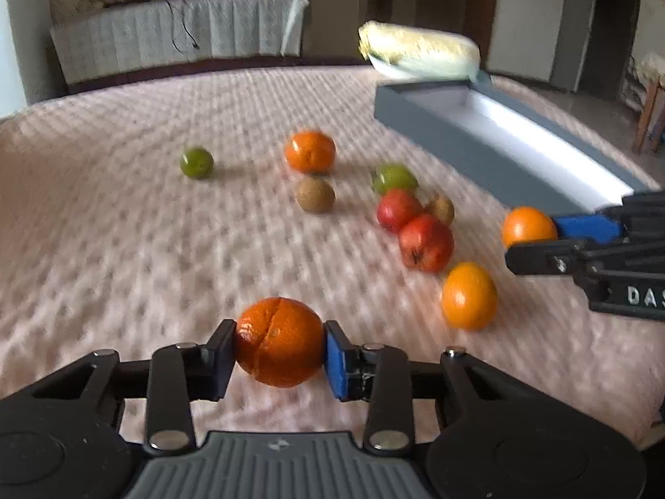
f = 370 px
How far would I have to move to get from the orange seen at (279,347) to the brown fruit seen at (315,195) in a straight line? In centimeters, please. about 14.2 centimeters
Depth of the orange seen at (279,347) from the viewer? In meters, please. about 0.132 meters
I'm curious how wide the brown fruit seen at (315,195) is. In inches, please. about 1.1 inches
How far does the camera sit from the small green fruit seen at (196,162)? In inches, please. about 11.3 inches
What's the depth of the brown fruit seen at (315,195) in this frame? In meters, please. about 0.253 meters
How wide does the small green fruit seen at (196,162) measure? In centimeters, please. about 2.7 centimeters
